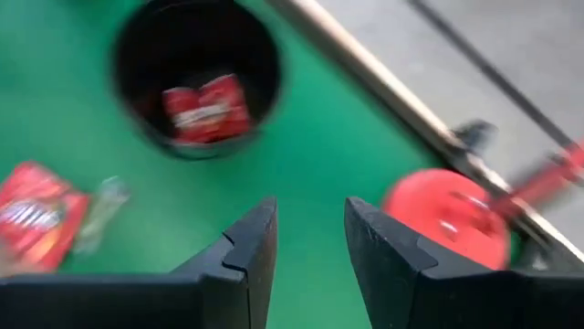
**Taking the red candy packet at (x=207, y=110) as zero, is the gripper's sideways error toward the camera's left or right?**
right

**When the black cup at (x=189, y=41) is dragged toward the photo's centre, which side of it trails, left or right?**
left

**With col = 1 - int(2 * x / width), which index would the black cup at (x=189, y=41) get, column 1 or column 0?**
column 1

